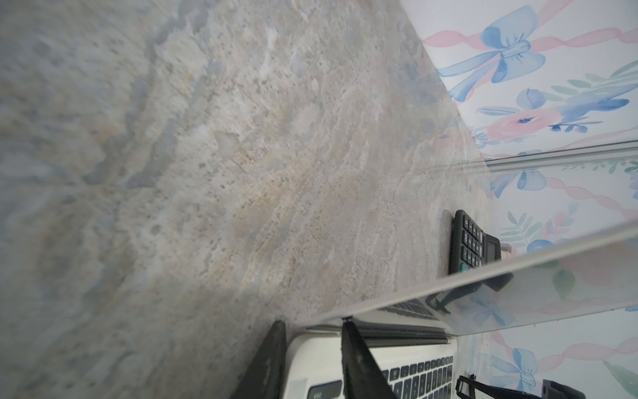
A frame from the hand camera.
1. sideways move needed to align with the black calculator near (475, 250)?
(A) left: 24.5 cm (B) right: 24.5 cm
B
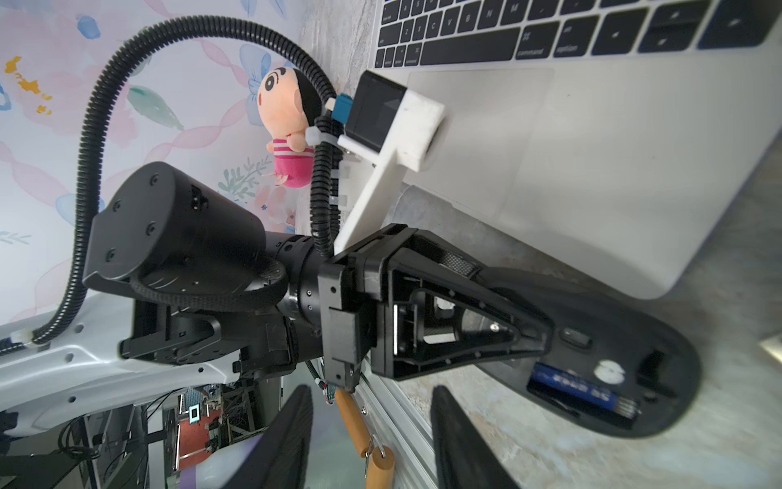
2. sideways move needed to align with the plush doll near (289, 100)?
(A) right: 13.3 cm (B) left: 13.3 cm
B
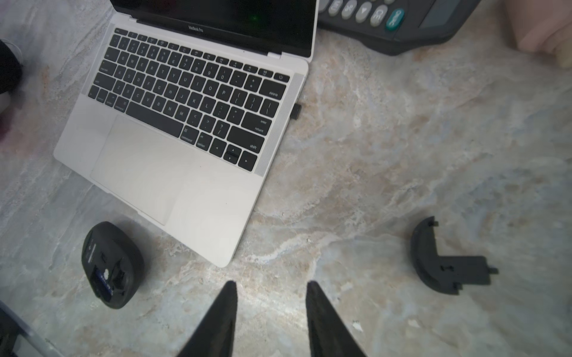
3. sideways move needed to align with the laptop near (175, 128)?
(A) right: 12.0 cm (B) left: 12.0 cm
B
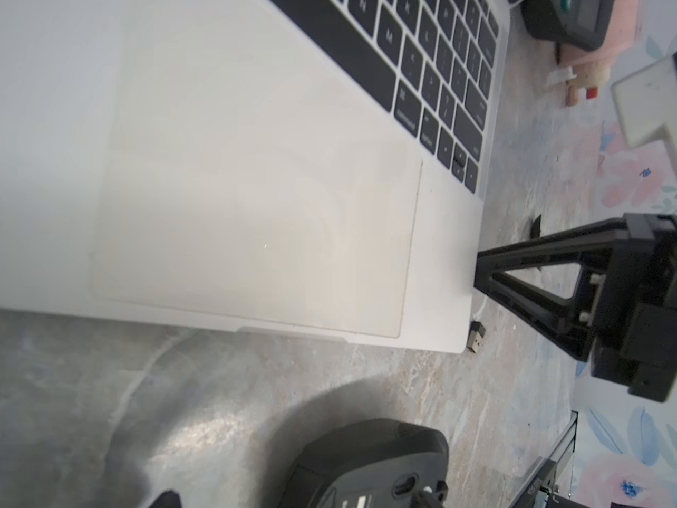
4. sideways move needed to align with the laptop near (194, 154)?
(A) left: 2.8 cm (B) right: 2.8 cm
A
